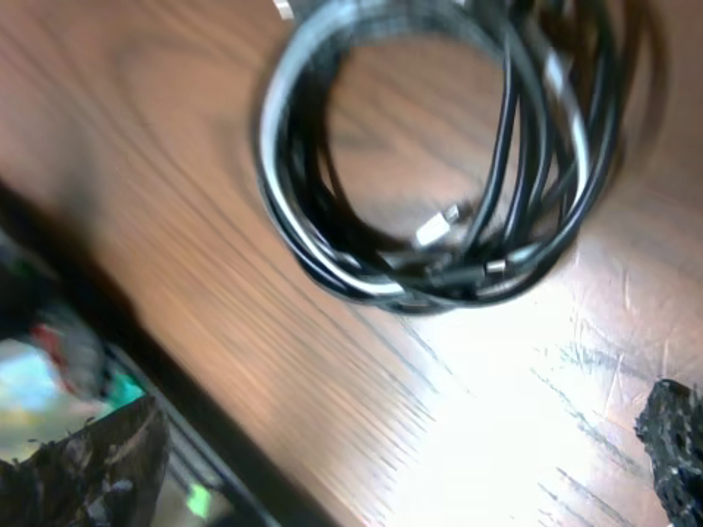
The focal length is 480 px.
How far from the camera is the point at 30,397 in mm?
381

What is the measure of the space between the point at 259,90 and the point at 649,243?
18.3 centimetres

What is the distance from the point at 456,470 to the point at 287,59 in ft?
0.639

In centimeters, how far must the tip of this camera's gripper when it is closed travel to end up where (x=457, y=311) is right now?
10.2

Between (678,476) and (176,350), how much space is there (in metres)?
0.299

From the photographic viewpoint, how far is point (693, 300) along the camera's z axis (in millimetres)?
138

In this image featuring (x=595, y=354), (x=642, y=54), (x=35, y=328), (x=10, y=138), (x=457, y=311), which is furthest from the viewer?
(x=10, y=138)

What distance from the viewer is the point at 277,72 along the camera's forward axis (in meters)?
0.215

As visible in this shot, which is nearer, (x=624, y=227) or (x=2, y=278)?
(x=624, y=227)

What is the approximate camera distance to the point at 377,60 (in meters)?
0.191

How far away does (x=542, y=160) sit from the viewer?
0.492ft

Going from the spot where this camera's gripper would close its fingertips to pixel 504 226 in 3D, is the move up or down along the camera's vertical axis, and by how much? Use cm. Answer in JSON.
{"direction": "up", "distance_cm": 4.8}

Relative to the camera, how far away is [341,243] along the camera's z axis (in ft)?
0.685

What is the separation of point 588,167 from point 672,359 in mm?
68

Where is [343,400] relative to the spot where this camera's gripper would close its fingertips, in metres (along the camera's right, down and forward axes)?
(-0.012, 0.033, 0.143)

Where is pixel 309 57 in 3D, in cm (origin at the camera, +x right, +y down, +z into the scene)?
(-1.7, -8.8, 20.4)

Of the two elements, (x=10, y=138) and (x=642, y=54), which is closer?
(x=642, y=54)

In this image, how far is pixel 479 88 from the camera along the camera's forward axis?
0.167 meters

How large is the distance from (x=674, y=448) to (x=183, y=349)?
29.1 cm

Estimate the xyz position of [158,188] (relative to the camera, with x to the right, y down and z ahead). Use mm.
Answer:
(-116, -46, 299)

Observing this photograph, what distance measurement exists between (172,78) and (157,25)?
0.098 feet

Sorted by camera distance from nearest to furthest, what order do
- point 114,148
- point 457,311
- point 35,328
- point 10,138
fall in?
point 457,311 → point 114,148 → point 35,328 → point 10,138

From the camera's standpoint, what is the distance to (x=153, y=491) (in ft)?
0.317

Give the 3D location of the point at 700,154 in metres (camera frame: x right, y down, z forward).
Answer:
(0.103, -0.032, 0.130)

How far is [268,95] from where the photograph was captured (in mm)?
219

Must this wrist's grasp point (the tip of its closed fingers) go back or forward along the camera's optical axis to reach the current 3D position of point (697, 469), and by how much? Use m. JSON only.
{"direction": "back", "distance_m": 0.026}

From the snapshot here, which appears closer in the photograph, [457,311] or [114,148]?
[457,311]
